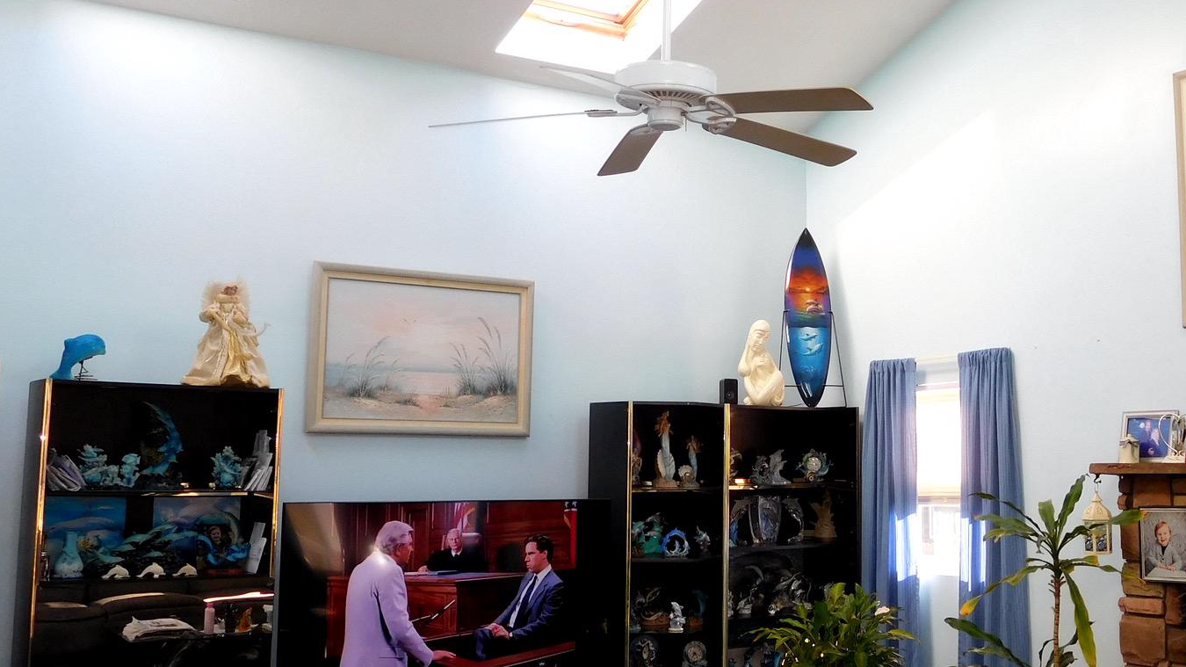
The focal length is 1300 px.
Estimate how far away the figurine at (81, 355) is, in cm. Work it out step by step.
Opposite edges: (52, 379), (102, 338)
True size ≈ 24.2 cm
Size in pixels = √((102 − 52)² + (379 − 338)²) = 65 px
Distance from the camera = focal length × true size / size in pixels = 1300 × 24.2 / 65 = 484.0 cm
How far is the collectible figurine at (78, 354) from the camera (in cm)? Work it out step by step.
Opposite edges: (96, 334), (53, 379)
True size ≈ 23.4 cm
Size in pixels = √((96 − 53)² + (379 − 334)²) = 62 px
Distance from the camera = focal length × true size / size in pixels = 1300 × 23.4 / 62 = 490.6 cm
